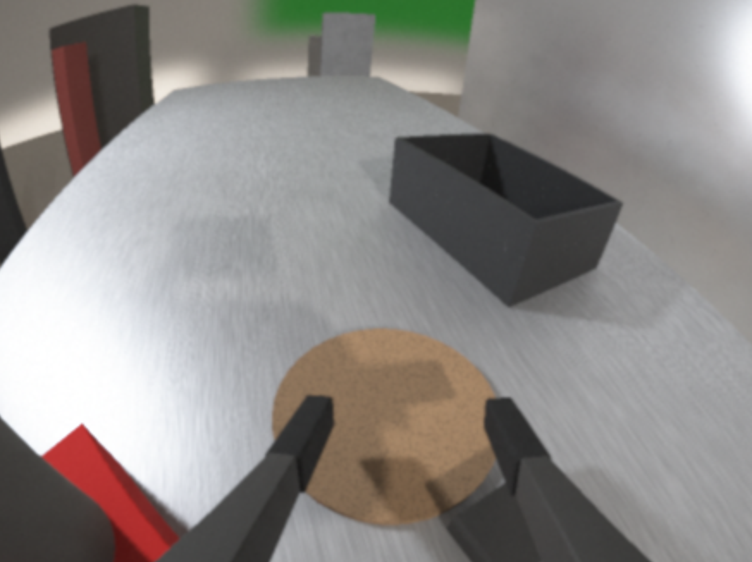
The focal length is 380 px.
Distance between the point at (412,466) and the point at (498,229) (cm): 12.3
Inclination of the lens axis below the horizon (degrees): 38
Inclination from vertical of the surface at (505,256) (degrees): 0
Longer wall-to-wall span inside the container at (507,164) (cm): 12.4
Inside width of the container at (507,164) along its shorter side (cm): 8.5
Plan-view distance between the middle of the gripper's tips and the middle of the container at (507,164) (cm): 17.4
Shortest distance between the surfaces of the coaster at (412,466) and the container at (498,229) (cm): 4.9
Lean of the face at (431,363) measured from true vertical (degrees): 90
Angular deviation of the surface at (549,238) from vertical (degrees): 0
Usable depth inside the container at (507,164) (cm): 4.9
